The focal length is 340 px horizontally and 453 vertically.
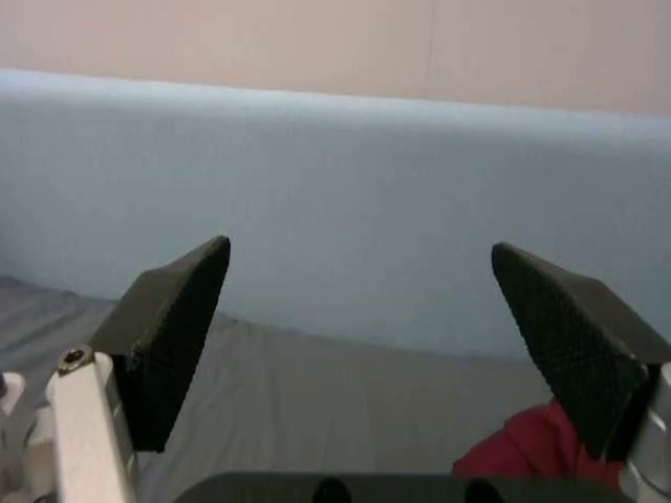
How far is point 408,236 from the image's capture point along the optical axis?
67.4cm

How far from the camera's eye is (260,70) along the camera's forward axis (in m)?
0.777

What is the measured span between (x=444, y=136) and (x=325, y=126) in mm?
222

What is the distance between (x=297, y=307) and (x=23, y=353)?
464 mm

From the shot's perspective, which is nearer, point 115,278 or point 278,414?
point 278,414

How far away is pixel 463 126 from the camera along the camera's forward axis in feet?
2.051

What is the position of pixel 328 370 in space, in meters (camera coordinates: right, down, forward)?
(-0.008, 0.151, 0.592)

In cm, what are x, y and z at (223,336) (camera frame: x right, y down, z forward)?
(-21.2, 12.0, 66.1)

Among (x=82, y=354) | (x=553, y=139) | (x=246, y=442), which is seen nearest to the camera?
(x=82, y=354)

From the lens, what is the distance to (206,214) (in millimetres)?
721

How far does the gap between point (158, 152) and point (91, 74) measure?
0.308 metres

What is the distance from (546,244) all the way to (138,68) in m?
0.941

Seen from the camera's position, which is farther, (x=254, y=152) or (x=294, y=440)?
(x=254, y=152)

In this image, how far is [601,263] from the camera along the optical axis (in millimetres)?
637

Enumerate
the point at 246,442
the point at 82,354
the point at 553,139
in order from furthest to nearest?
the point at 553,139
the point at 246,442
the point at 82,354

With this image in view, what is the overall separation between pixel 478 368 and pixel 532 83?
1.504ft

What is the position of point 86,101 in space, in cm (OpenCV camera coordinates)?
(-51.9, -24.1, 71.2)

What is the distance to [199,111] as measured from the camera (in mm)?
684

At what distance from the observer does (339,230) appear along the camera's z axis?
689 mm

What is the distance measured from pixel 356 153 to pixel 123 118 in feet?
1.605

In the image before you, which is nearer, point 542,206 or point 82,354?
point 82,354

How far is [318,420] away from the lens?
0.493m

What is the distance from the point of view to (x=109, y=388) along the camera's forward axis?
74mm
